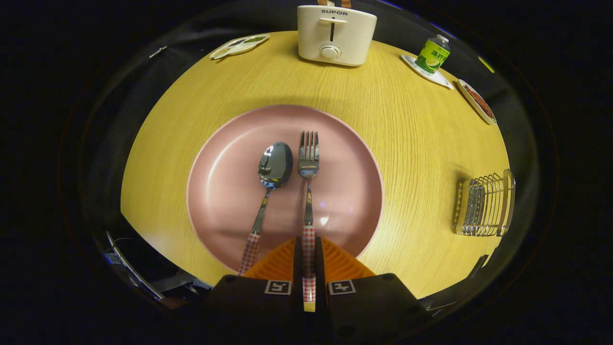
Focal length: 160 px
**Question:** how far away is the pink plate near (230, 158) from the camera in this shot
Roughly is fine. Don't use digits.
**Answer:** seventeen centimetres

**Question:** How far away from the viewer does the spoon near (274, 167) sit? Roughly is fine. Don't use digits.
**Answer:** seventeen centimetres

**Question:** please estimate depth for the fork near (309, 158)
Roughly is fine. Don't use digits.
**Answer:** seventeen centimetres

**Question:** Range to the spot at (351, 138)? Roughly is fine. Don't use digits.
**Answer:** sixteen centimetres

